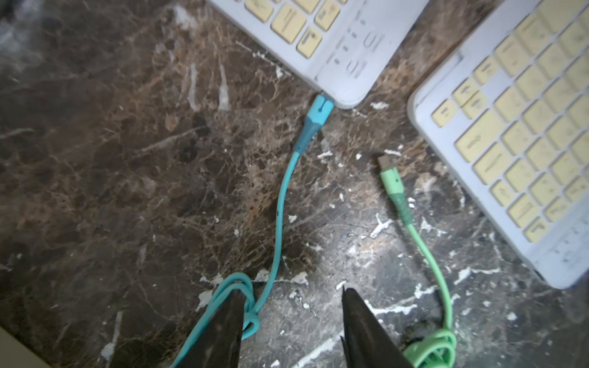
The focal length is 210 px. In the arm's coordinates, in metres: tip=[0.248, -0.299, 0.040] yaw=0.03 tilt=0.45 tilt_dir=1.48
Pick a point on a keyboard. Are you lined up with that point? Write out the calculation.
Keyboard: pixel (500, 106)
Where the gripper would land: (289, 273)
Error right in the image ≈ 0.124 m
Error up in the image ≈ 0.091 m
Image right, in the arm's axes = (cos(yaw), sin(yaw)) = (cos(0.03), sin(0.03)) = (1.000, 0.030)
Image up, in the arm's axes = (-sin(yaw), cos(yaw)) = (-0.030, 1.000)
Move = error right × image right + error up × image up = 0.124 × (1.000, 0.030) + 0.091 × (-0.030, 1.000) = (0.121, 0.095) m
New position = tip + move = (0.248, -0.299) + (0.121, 0.095) = (0.369, -0.204) m
Distance to move = √(0.121² + 0.095²) = 0.154 m
Lined up (within 0.02 m)? 0.154 ≥ 0.02, so no
